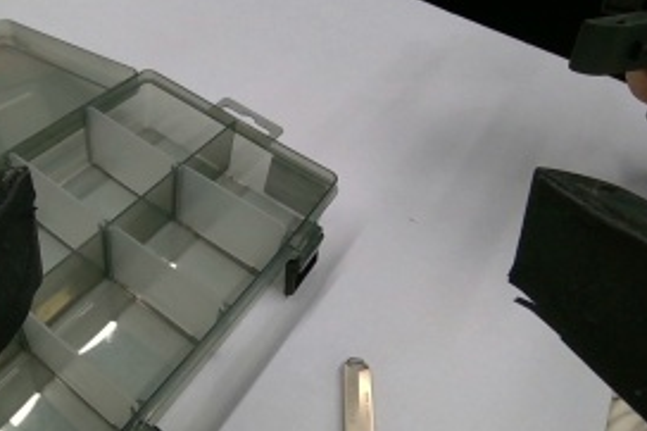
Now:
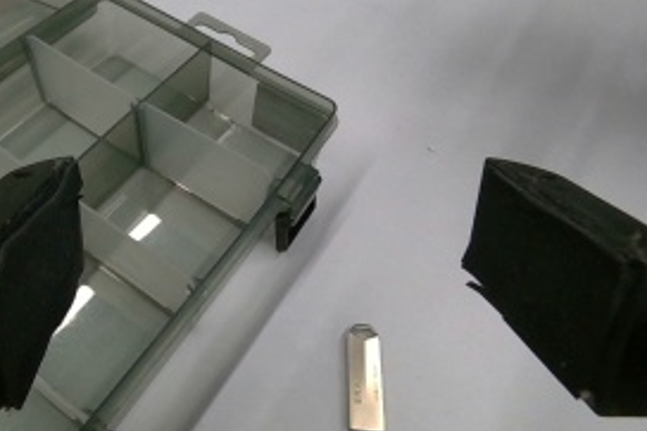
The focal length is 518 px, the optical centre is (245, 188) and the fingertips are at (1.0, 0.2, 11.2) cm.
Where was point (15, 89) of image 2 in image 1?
[63, 151]
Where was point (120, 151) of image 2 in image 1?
[154, 206]
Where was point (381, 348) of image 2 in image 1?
[372, 379]
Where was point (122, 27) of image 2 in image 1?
[159, 105]
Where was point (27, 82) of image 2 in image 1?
[76, 145]
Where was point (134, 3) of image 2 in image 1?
[172, 86]
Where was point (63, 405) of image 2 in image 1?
[102, 411]
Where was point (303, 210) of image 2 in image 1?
[308, 261]
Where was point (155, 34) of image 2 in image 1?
[187, 112]
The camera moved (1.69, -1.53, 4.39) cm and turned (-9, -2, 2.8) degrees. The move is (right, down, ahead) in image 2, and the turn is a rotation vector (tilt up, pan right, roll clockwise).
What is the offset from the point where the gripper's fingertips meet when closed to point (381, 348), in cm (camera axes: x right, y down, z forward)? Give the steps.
In image 1: (372, 379)
Lens distortion: small
Without the rotation = (372, 379) rotated by (9, 2, -2.8) degrees = (392, 286)
Parallax in y = 286 - 348 = -62 px
Pixels from centre = 286 - 188 = 98 px
Depth = (focal length * move down - pixels from centre * move ahead) / parallax = (518 * (-1.53) - 98 * 4.39) / (-62) = (-792.54 - 430.22) / (-62) = -1222.76 / (-62) = 19.7 cm
Right of the camera = (x - centre x) * depth / focal length = (381 - 245) * 19.7 / 518 = 5.2 cm
Down from the camera = (y - centre y) * depth / focal length = (348 - 188) * 19.7 / 518 = 6.1 cm
From the fingertips = (right, down, depth) - fingertips = (5.2, 6.1, 19.7) - (1.0, 0.2, 11.2) = (4.2, 5.9, 8.5) cm
Between the fingers? no
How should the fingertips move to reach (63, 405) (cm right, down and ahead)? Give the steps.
In image 1: (102, 411)
Lens distortion: small
Without the rotation = (102, 411) rotated by (9, 2, -2.8) degrees = (137, 324)
Parallax in y = 324 - 405 = -81 px
Pixels from centre = 324 - 188 = 136 px
Depth = (focal length * move down - pixels from centre * move ahead) / parallax = (518 * (-1.53) - 136 * 4.39) / (-81) = (-792.54 - 597.04) / (-81) = -1389.58 / (-81) = 17.2 cm
Right of the camera = (x - centre x) * depth / focal length = (63 - 245) * 17.2 / 518 = -6.0 cm
Down from the camera = (y - centre y) * depth / focal length = (405 - 188) * 17.2 / 518 = 7.2 cm
From the fingertips = (right, down, depth) - fingertips = (-6.0, 7.2, 17.2) - (1.0, 0.2, 11.2) = (-7.0, 7.0, 6.0) cm
Between the fingers? no
